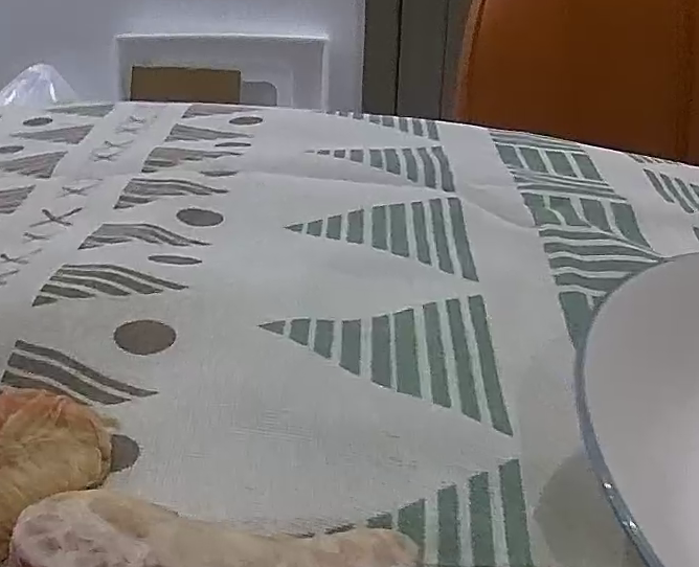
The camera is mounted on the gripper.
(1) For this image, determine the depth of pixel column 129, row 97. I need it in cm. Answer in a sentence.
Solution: From the lens, pixel column 129, row 97 is about 166 cm away.
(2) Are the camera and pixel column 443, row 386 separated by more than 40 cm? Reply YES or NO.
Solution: NO
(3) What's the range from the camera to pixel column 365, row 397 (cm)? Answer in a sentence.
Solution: Pixel column 365, row 397 appears at a camera distance of 22 cm.
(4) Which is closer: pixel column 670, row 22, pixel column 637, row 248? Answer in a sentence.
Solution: Out of pixel column 670, row 22 and pixel column 637, row 248, closest to the camera is pixel column 637, row 248.
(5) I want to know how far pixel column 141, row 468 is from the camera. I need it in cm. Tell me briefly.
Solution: Pixel column 141, row 468 sits 19 cm from the camera.
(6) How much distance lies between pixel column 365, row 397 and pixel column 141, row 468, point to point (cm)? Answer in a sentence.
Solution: The distance of pixel column 365, row 397 from pixel column 141, row 468 is about 7 cm.
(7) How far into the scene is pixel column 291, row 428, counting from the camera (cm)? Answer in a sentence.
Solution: Looking through the camera, pixel column 291, row 428 is about 21 cm away.
